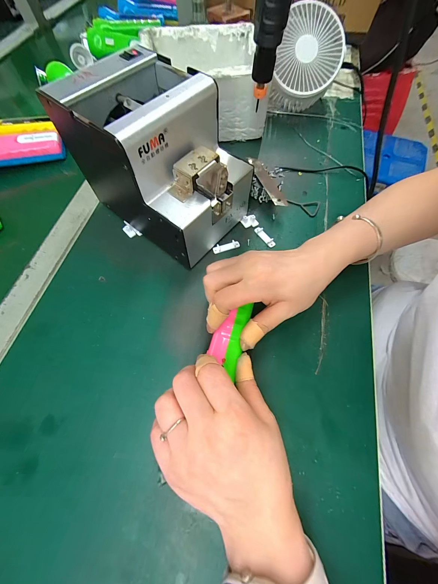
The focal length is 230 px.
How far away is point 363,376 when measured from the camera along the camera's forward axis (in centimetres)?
24.6

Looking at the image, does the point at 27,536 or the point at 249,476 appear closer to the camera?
the point at 249,476

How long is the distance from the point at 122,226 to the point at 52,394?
21.9 centimetres

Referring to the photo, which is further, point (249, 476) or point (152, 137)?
point (152, 137)

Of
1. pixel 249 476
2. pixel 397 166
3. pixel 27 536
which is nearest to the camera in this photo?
pixel 249 476

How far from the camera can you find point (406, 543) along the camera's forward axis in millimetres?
260

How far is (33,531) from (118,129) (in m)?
0.339

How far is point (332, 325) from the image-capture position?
10.79 inches

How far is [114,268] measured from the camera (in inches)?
11.89

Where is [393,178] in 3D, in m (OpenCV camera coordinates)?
(0.600, -0.391, 0.801)

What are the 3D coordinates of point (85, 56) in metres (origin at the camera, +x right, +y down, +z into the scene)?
(-0.296, -0.520, 0.514)

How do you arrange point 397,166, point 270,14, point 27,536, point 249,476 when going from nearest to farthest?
1. point 249,476
2. point 27,536
3. point 270,14
4. point 397,166

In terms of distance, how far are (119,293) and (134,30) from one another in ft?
2.074

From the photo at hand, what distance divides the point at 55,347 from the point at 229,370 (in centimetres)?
19.7

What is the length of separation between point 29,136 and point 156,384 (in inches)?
16.86

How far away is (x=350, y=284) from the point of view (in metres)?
0.288

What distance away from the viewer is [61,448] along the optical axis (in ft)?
0.718

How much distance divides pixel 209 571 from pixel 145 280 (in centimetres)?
27.7

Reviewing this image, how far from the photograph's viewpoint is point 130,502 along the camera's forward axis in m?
0.204

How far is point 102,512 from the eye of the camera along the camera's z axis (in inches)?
7.89

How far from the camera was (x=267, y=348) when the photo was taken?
26.5cm

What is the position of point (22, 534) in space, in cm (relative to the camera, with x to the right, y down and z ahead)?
(-16.3, 20.1, 19.3)
